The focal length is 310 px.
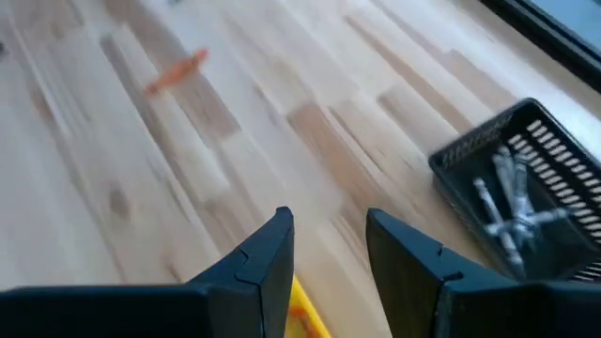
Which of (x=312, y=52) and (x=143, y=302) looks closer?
(x=143, y=302)

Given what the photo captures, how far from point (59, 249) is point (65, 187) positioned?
0.067 metres

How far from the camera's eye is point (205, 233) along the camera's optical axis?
0.993 feet

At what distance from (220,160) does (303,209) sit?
0.106m

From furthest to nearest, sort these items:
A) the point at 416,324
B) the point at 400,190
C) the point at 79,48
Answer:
the point at 79,48
the point at 400,190
the point at 416,324

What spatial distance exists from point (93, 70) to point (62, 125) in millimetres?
78

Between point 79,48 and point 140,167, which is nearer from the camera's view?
point 140,167

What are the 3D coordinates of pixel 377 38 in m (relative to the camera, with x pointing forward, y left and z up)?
(0.359, -0.084, 0.153)

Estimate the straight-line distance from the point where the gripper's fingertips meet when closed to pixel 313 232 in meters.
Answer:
0.190

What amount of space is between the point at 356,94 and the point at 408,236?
0.276 m

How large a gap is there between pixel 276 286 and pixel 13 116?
1.537ft

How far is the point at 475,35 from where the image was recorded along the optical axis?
13.71 inches

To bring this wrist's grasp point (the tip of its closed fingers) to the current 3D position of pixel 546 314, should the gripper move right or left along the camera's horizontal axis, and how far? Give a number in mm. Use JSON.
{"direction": "right", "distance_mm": 19}

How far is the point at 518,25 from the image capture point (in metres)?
0.341

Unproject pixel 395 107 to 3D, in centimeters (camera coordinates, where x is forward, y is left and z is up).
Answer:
(32.8, -9.6, 6.6)

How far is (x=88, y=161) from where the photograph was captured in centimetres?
34.0

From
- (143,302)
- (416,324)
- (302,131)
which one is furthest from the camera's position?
(302,131)

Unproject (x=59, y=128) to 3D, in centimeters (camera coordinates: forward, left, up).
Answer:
(35.7, 29.3, 4.8)

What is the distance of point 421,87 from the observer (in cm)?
33.3

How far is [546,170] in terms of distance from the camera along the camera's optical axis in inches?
10.83

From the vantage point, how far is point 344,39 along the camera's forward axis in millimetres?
362

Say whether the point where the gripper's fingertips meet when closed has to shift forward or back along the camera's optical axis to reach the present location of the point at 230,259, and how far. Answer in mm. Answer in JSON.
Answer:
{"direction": "back", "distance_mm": 42}

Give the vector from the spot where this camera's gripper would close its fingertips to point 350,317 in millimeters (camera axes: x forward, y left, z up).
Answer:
(158, -29, -113)

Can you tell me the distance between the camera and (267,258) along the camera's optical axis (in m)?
0.068

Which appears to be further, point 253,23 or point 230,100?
point 253,23

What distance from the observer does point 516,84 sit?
32.4cm

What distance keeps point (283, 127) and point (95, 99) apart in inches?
9.32
